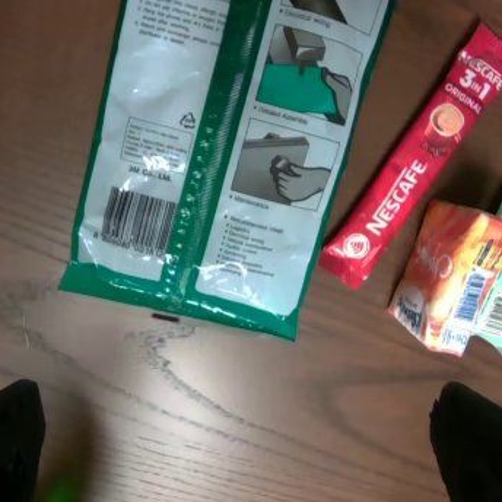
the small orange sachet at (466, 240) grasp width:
1.8 in
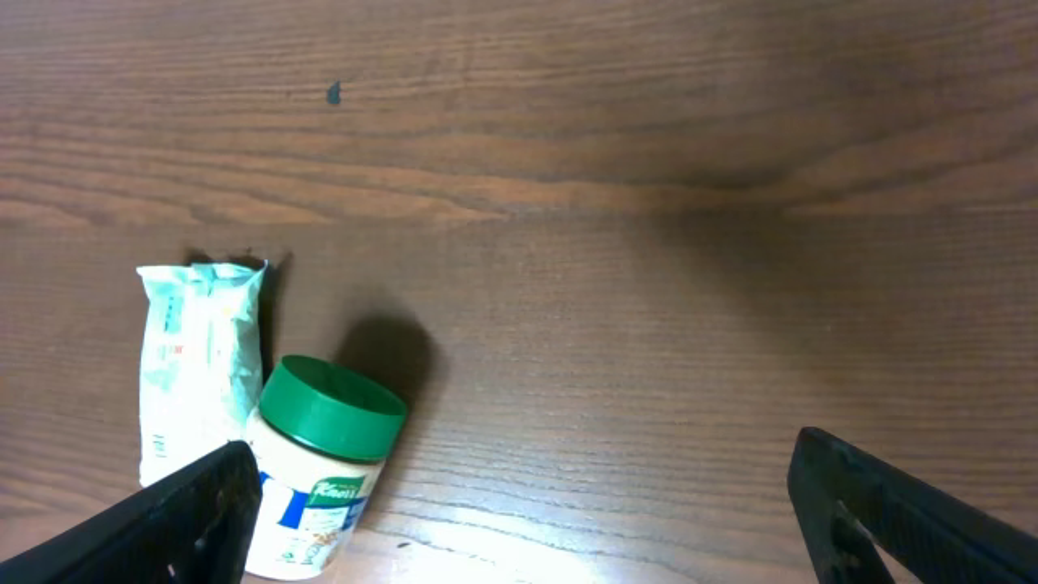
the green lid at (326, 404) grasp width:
2.5 in
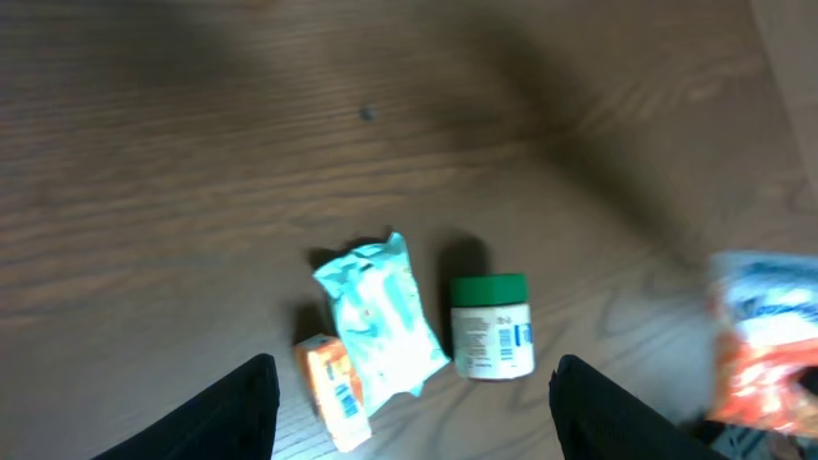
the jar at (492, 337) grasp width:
2.6 in
